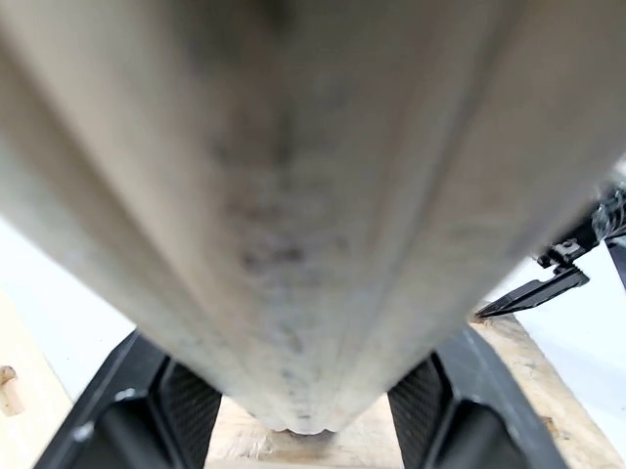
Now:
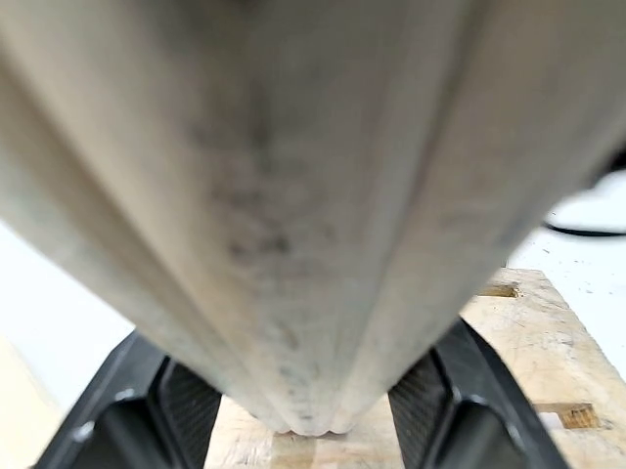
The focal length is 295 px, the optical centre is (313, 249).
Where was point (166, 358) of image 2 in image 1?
on the gripper
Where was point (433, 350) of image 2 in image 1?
on the gripper
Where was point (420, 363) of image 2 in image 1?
on the gripper
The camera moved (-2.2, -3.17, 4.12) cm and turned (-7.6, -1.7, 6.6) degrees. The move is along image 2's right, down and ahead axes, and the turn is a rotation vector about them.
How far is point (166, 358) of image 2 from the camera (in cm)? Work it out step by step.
In image 1: it moves with the camera, so can't triangulate
Estimated depth ≈ 6.0 cm
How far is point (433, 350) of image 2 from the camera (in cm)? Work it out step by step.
In image 1: it moves with the camera, so can't triangulate
Estimated depth ≈ 6.1 cm
